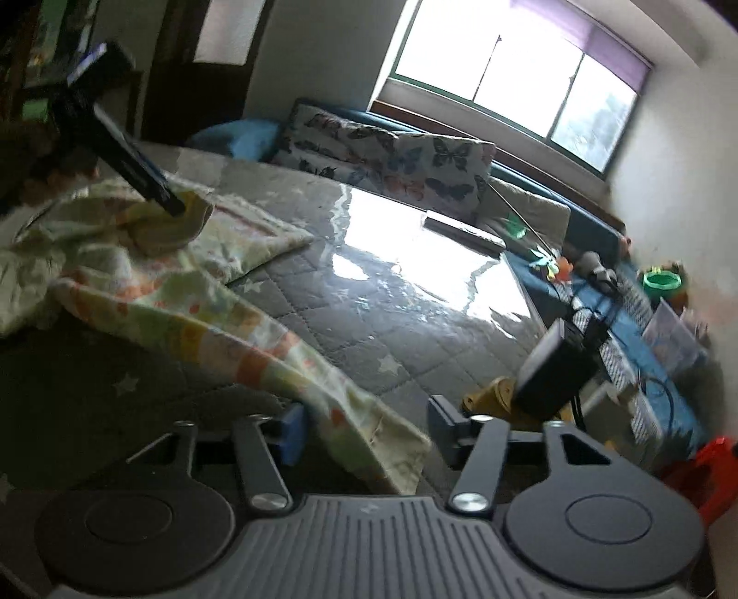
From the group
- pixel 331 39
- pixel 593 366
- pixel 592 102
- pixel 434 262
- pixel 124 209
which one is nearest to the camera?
pixel 593 366

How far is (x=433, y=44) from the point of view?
199.5 centimetres

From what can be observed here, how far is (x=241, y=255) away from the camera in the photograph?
0.318m

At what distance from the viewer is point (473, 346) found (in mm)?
350

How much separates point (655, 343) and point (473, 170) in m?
1.398

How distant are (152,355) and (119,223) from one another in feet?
0.605

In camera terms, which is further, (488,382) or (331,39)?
(331,39)

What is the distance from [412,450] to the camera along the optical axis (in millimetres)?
175

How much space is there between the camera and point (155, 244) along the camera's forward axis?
286 mm

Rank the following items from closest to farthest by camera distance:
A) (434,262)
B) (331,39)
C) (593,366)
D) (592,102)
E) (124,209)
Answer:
(593,366), (124,209), (434,262), (331,39), (592,102)

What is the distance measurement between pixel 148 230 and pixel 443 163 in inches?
67.89

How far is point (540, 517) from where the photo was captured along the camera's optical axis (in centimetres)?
4.9

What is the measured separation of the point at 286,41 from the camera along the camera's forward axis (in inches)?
60.22

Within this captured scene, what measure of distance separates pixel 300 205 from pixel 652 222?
254.5 centimetres

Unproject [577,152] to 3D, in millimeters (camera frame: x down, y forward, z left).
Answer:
(-1462, 2328, -1829)

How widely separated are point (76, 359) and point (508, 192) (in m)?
2.030

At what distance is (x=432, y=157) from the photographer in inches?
66.70

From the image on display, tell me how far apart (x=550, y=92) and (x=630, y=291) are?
5.725 feet

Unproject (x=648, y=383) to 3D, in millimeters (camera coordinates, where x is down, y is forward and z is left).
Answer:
(278, 1088, -1206)

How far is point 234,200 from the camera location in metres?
0.427

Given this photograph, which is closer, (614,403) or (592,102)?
(614,403)

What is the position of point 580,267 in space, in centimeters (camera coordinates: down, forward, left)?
(-32.5, 186.1, -134.4)
